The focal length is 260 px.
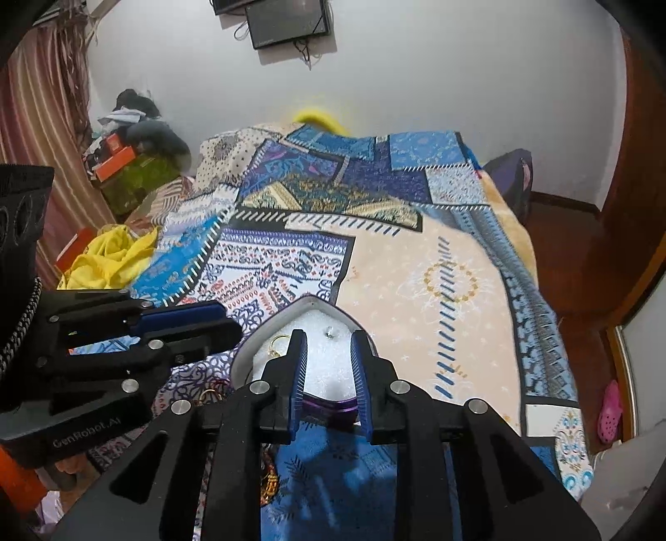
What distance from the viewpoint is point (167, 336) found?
0.102m

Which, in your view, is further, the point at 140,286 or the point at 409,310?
the point at 140,286

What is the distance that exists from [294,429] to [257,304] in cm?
18.7

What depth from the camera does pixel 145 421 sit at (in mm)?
66

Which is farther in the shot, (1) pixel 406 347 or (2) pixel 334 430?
(1) pixel 406 347

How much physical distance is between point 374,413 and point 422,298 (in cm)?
16.4

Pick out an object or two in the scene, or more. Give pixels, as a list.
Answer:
- gold ring (278, 346)

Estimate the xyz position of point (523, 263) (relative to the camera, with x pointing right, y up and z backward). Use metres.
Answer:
(0.287, 0.017, -0.291)

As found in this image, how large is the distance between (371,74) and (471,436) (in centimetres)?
141.5

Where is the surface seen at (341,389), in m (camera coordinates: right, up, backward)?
(0.011, -0.070, -0.148)

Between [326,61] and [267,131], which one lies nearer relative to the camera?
[267,131]

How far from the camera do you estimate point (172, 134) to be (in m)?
1.303

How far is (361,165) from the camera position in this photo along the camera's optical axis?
0.618m

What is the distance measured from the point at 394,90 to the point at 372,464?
141.8 cm

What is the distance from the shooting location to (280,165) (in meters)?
0.529

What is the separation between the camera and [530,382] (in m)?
0.138

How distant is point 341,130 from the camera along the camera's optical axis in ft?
4.076

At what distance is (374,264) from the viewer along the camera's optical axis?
0.856 feet
